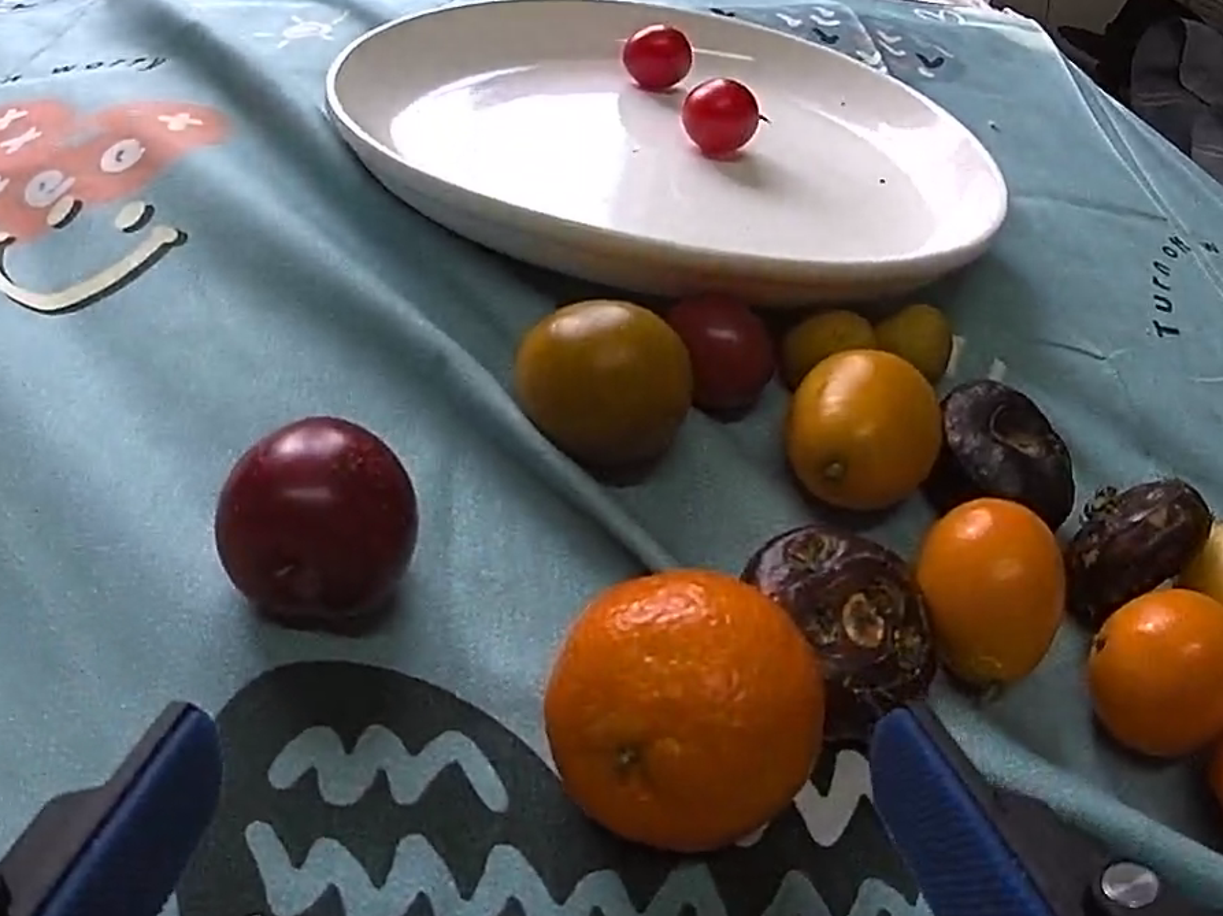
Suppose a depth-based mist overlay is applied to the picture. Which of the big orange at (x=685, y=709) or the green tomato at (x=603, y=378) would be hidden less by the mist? The big orange
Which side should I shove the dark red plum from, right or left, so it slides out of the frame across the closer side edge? Right
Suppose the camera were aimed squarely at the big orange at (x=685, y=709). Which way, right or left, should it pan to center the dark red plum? Left
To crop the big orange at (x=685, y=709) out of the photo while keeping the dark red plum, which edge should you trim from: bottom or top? Bottom
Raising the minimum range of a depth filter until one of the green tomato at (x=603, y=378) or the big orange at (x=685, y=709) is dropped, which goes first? The big orange
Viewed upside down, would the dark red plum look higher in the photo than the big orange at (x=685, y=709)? No
